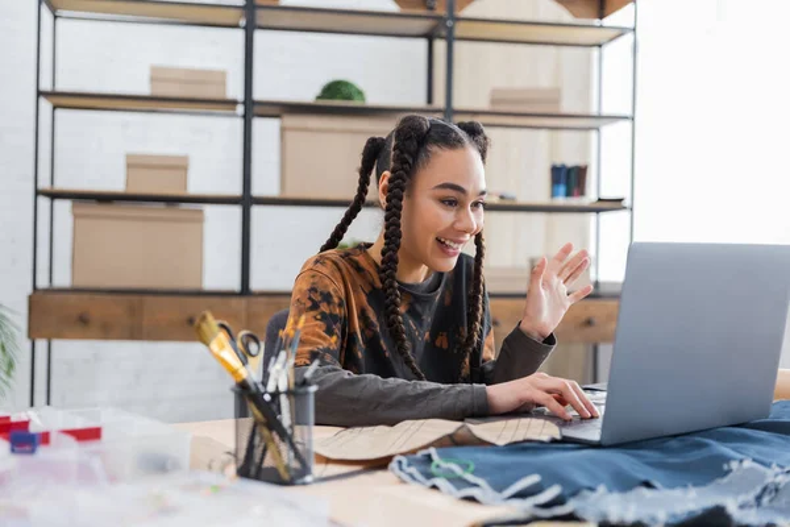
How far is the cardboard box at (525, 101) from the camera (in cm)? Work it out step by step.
Opposite edges: (489, 99), (561, 99)
Real size across the line of sight ~ 29.1 cm
Size in the image = 561 - 489 = 72 px
Focal length ~ 850 px
Distance from the camera = focal length * real size / size in the image = 850 * 29.1 / 72 = 343.5 cm
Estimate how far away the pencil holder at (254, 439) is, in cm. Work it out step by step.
Opposite edges: (295, 387), (295, 484)
Real size across the line of sight ~ 9.1 cm
Size in the image = 484 - 387 = 97 px
Distance from the camera = focal length * real size / size in the image = 850 * 9.1 / 97 = 79.7 cm
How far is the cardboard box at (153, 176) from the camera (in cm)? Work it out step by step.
Opposite edges: (125, 173), (187, 175)
Real size across the line of sight ~ 23.1 cm
Size in the image = sqrt((187 - 125)**2 + (175 - 173)**2) = 62 px
Distance from the camera = focal length * real size / size in the image = 850 * 23.1 / 62 = 316.7 cm
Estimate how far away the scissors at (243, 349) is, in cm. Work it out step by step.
Opposite edges: (222, 320), (261, 380)
Real size across the line of sight ~ 7.1 cm
Size in the image = sqrt((261 - 222)**2 + (380 - 320)**2) = 72 px
Distance from the camera = focal length * real size / size in the image = 850 * 7.1 / 72 = 83.8 cm
